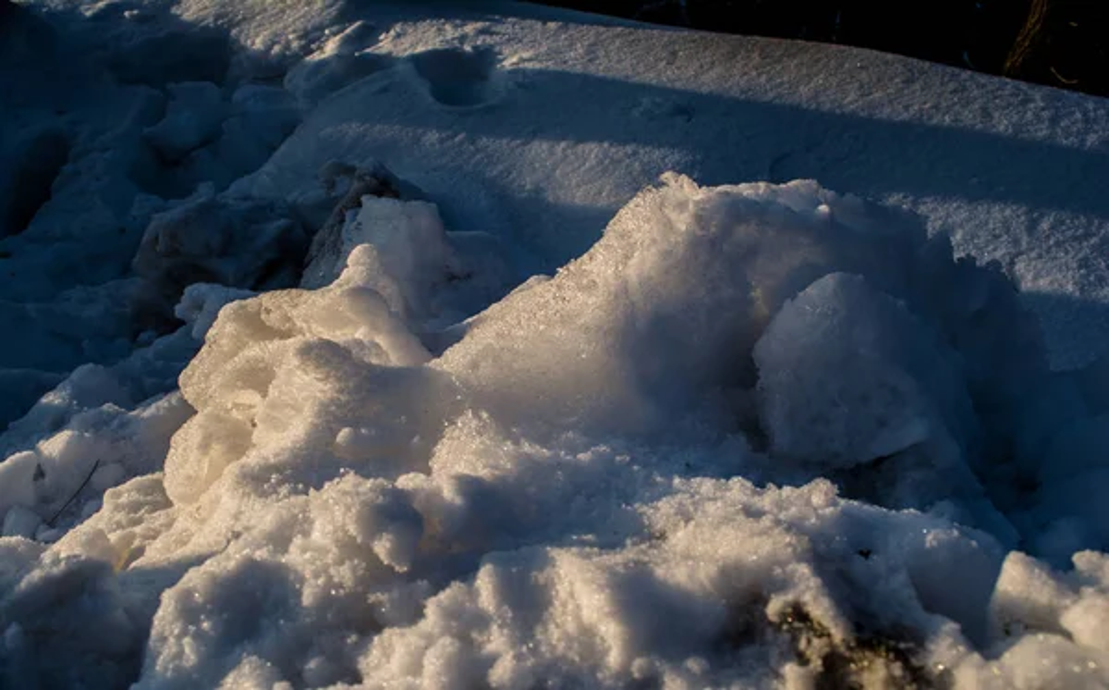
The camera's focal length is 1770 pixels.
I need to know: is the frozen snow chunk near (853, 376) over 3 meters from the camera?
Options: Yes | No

No

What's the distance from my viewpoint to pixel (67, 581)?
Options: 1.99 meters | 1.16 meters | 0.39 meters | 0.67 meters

1.16 meters

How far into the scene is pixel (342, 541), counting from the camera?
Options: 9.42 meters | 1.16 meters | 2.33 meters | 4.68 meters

1.16 meters

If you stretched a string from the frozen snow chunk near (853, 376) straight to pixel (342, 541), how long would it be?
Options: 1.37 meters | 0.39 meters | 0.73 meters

0.39 meters

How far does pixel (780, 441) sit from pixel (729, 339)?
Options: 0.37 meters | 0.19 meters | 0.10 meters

0.10 meters

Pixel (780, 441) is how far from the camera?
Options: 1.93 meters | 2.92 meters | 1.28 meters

1.28 meters

